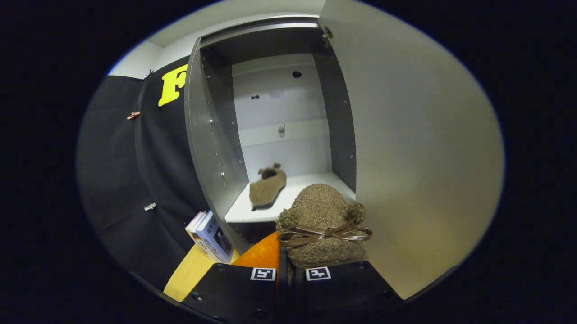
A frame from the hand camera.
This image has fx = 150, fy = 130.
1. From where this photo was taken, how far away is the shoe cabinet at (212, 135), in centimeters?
Approximately 31.2 cm.
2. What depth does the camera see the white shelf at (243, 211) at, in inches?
Approximately 12.8 in.
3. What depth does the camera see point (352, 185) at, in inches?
Approximately 14.8 in.
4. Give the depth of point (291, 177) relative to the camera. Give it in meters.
Approximately 0.578 m.
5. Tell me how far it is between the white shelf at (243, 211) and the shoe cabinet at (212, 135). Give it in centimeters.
Approximately 22.5 cm.
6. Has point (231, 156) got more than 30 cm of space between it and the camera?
Yes.
